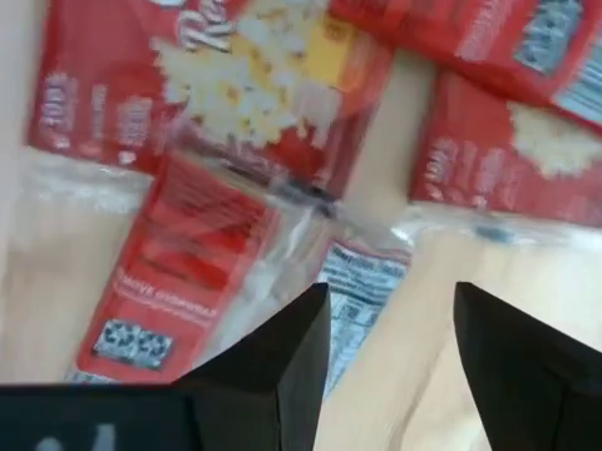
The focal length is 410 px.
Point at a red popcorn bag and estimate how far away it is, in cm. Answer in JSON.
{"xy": [248, 77], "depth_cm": 13.1}
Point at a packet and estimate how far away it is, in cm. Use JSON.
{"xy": [521, 179], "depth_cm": 16.4}
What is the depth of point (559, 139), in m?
0.163
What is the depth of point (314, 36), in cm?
13.3
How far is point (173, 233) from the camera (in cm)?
13.6
